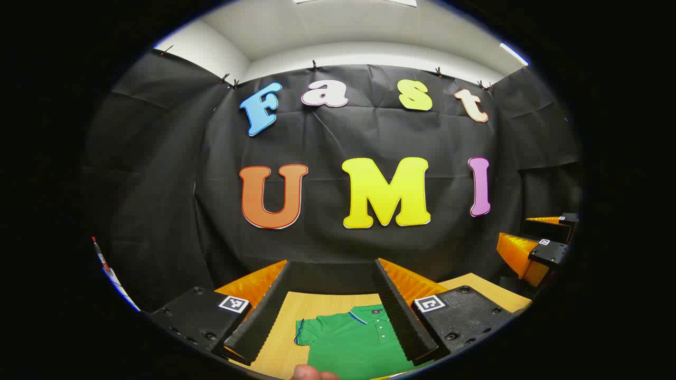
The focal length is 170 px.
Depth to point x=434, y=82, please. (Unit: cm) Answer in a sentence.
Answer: Point x=434, y=82 has a depth from the camera of 69.7 centimetres.
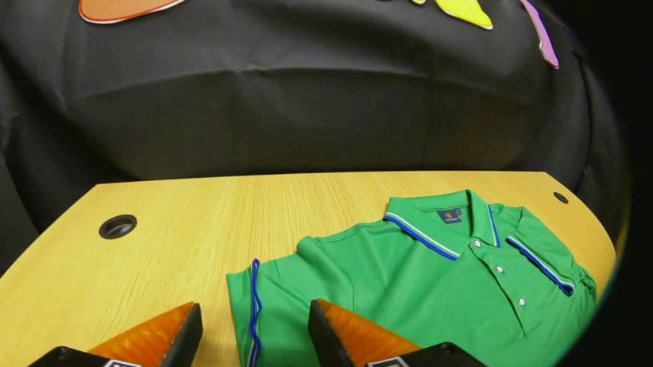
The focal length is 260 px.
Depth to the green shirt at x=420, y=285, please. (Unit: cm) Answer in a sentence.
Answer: The green shirt at x=420, y=285 has a depth from the camera of 19.6 centimetres.
